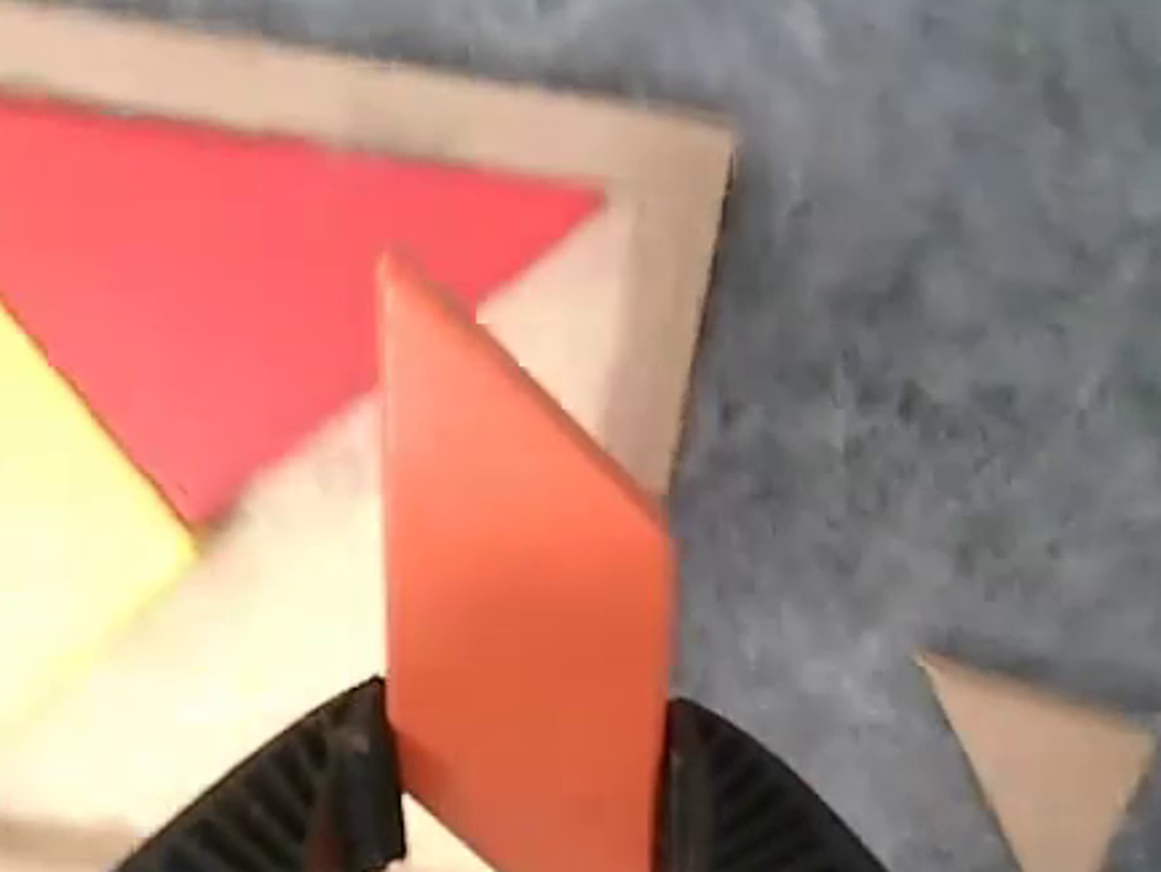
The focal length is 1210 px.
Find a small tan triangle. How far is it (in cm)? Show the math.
Pixel: (1041, 763)
Edges: (983, 801), (1135, 723)
Span in pixels = √((1135 − 983)² + (801 − 723)²) = 171 px
Physical span ≈ 2.3 cm
Distance from the camera = focal length × physical span / span in pixels = 1210 × 2.3 / 171 = 16.3 cm
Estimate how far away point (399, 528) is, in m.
0.116
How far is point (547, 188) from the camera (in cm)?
15.4
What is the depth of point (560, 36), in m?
0.156
